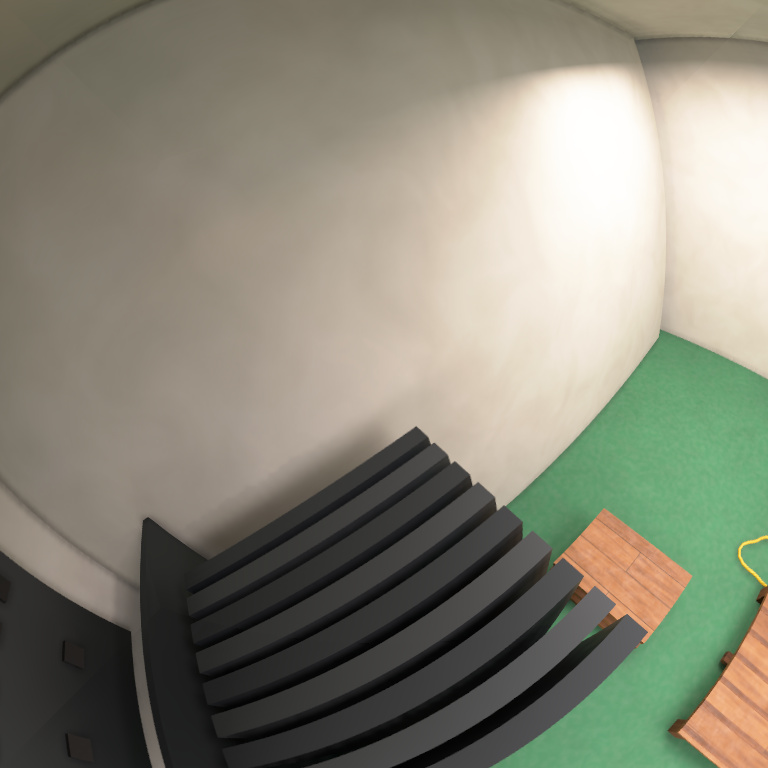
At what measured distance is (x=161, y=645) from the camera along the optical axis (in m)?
0.514

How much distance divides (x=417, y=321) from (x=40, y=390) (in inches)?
46.81

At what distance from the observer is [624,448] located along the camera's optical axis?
1899 mm

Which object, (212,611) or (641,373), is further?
(641,373)

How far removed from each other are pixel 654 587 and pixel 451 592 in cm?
140.8

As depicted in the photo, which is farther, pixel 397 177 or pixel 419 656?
pixel 397 177

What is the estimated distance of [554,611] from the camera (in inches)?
20.69

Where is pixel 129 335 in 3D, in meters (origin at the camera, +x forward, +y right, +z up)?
(0.658, -0.645, 0.123)

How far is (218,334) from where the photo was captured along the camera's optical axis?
30.77 inches

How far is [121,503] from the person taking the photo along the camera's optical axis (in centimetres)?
79.0

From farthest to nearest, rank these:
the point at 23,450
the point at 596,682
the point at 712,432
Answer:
the point at 712,432 > the point at 23,450 > the point at 596,682

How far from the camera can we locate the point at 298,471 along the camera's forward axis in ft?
3.539

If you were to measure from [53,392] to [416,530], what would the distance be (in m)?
1.025

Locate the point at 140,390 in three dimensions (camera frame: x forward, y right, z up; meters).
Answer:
(0.723, -0.655, -0.017)

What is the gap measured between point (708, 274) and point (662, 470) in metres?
1.816

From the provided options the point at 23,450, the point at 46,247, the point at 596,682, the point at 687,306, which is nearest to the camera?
the point at 596,682

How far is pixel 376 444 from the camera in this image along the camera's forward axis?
1197mm

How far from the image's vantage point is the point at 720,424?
1.585 metres

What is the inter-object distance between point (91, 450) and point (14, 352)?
37.3cm

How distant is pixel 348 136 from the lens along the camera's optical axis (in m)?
0.712

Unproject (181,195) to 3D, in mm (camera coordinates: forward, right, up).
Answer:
(592, -481, 447)

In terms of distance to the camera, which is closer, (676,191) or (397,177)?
(397,177)

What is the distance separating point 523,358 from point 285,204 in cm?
117.8
